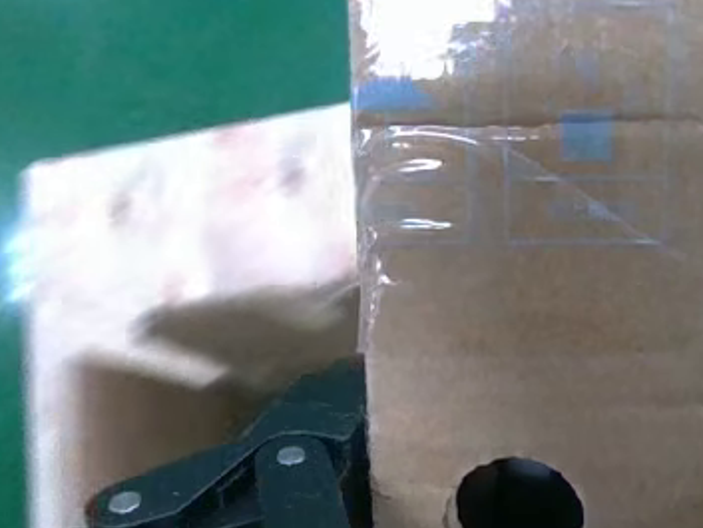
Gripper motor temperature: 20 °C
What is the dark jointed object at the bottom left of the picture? It is part of your gripper.
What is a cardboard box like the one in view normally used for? Packing and shipping goods
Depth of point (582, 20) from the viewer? 4.6 inches.
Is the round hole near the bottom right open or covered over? Open
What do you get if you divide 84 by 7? 84 divided by 7 is 12.
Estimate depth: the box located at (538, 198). 4.7 inches.
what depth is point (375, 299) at 5.0 inches.
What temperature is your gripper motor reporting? 20 °C
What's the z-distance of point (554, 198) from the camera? 4.7 inches.
